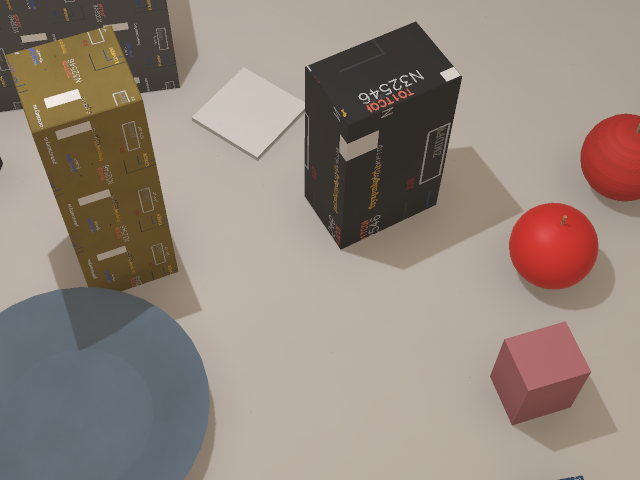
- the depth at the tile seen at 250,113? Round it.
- Approx. 89cm.
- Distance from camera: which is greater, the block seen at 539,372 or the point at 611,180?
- The point at 611,180.
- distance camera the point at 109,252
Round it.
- Approx. 74cm.
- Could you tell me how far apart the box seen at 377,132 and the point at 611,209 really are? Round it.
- Approx. 26cm.
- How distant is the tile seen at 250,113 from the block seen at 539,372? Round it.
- Approx. 36cm.
